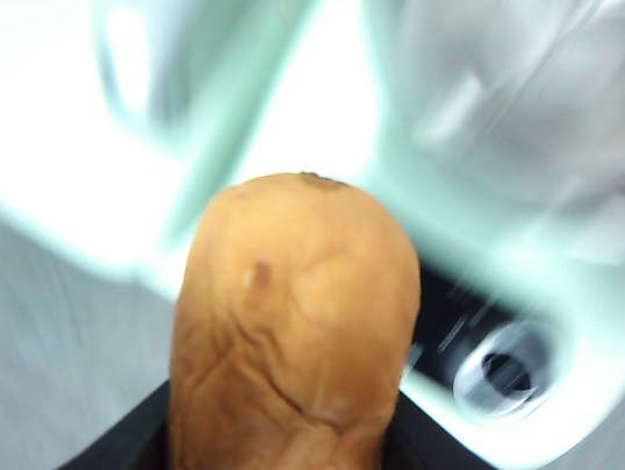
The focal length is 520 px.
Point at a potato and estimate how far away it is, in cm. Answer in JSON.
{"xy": [300, 299], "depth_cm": 8.9}
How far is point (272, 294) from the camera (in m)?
0.089
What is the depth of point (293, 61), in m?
0.218
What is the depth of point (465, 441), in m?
0.229
